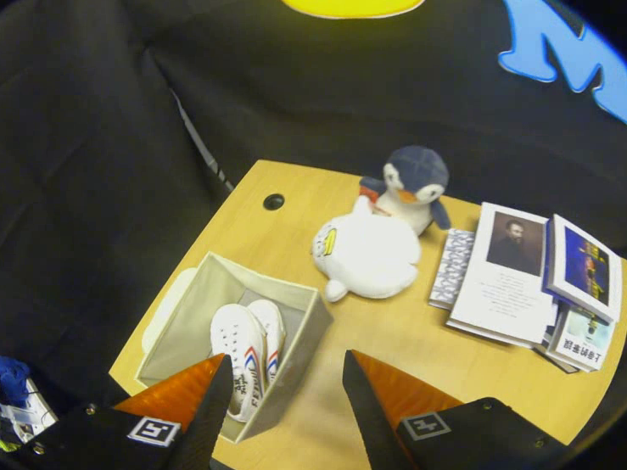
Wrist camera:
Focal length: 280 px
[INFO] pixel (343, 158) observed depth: 74 centimeters.
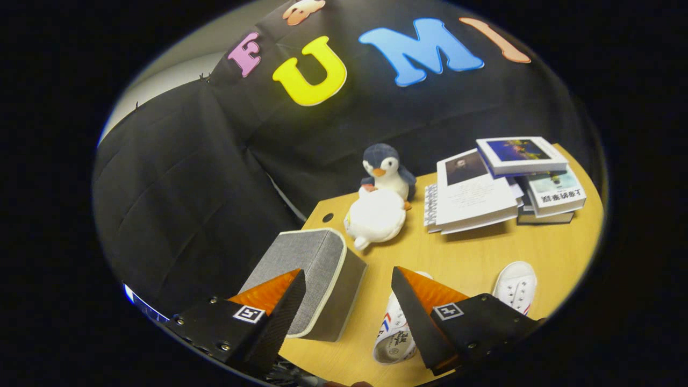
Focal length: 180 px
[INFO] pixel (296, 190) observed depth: 108 centimeters.
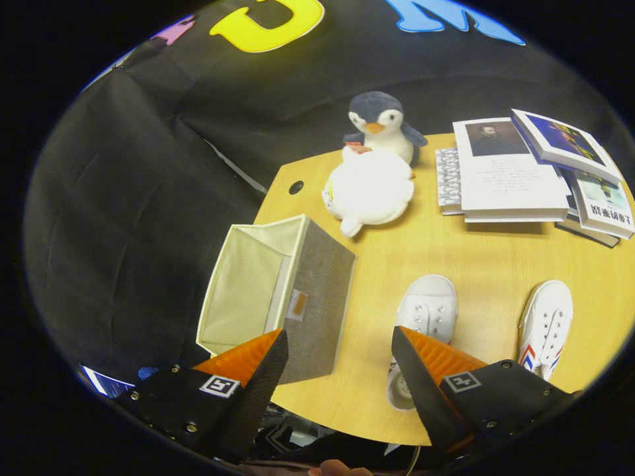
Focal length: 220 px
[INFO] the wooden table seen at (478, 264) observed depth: 28 centimeters.
